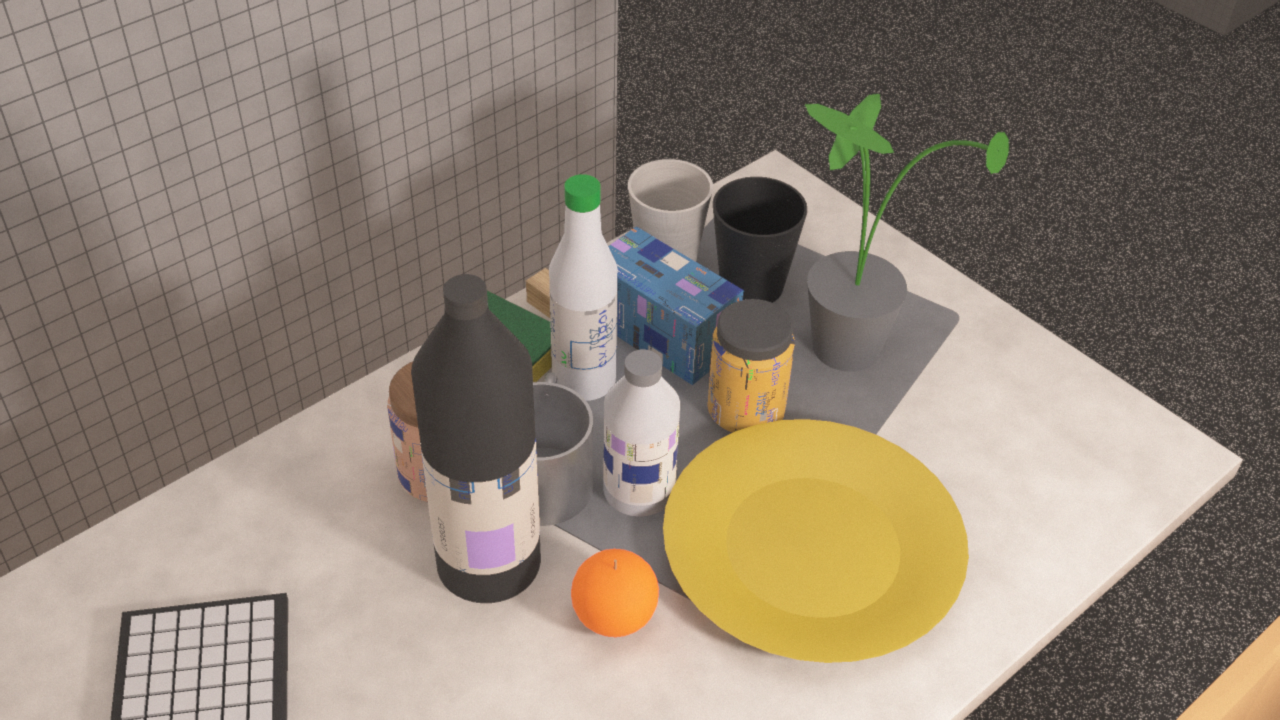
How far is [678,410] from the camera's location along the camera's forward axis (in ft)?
3.898

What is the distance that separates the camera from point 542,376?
4.490 feet

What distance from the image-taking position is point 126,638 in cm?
113.8

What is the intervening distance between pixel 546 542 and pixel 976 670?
36.9 centimetres

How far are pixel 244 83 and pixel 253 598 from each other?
54.9 cm

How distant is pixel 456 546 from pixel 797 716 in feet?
0.975

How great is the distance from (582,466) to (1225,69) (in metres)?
2.511

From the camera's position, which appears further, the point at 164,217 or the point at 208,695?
the point at 164,217

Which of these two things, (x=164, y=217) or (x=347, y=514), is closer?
(x=347, y=514)

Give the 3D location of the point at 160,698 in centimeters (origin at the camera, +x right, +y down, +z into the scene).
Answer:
(-36.5, 25.8, 109.8)

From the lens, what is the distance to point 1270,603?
86.18 inches

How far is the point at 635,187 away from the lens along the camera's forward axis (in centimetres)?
143.3

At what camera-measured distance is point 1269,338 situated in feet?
8.521

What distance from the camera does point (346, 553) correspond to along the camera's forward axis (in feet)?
3.997

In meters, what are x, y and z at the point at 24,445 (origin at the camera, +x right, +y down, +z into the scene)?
(-0.644, 0.089, 1.507)

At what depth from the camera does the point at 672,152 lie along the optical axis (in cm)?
294.5

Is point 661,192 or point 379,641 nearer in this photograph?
point 379,641
